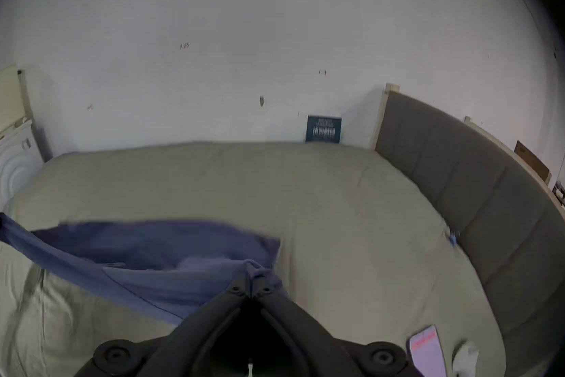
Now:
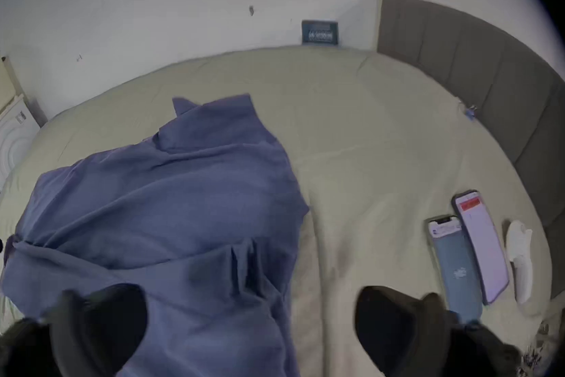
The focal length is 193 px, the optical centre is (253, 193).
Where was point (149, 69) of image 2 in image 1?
[158, 140]
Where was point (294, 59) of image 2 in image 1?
[297, 170]
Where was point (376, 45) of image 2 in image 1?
[375, 143]
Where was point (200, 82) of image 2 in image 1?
[207, 191]
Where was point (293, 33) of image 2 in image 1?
[298, 126]
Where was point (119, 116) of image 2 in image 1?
[127, 208]
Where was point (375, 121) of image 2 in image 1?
[357, 270]
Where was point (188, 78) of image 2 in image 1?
[196, 177]
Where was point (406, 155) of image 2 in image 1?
[375, 306]
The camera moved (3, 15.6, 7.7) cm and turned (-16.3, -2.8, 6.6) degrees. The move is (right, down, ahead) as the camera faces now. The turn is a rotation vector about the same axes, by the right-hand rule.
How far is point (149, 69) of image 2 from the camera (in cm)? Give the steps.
Match in image 1: (158, 140)
Lens distortion: too large to triangulate
Depth by eye ≈ 75.8 cm
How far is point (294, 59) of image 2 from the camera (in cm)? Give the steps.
Match in image 1: (297, 170)
Lens distortion: too large to triangulate
Depth by eye ≈ 51.6 cm
